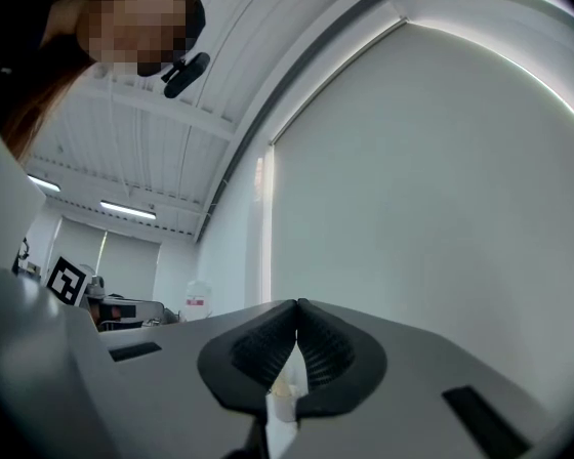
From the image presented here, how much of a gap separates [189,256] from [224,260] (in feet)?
12.668

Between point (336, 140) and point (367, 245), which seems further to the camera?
point (336, 140)

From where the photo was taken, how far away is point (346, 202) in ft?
2.073

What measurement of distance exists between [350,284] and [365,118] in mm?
782

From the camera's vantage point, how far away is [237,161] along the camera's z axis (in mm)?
1993

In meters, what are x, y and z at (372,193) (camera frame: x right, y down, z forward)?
(0.329, -0.138, 0.538)

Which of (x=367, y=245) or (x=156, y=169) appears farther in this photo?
(x=156, y=169)

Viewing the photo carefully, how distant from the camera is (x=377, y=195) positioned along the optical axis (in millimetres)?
520

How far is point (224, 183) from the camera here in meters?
2.318

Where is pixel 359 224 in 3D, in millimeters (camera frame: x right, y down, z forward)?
(279, -16, 564)

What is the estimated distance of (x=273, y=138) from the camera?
144.8cm

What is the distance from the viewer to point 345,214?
2.049 feet

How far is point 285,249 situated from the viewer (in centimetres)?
92.2

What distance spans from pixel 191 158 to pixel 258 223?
1.861 metres

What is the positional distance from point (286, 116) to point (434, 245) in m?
1.506

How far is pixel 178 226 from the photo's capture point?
4102 millimetres

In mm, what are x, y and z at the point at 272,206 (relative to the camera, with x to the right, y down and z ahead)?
(-115, -177, 1185)

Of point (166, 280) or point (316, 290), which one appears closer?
point (316, 290)

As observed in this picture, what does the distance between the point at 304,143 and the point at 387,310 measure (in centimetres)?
107.6

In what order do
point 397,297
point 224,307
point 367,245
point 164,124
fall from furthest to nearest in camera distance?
point 164,124
point 224,307
point 367,245
point 397,297

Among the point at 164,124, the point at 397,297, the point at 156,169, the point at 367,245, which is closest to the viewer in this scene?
the point at 397,297

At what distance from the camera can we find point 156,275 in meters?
3.656

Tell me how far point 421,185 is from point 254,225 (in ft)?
3.116
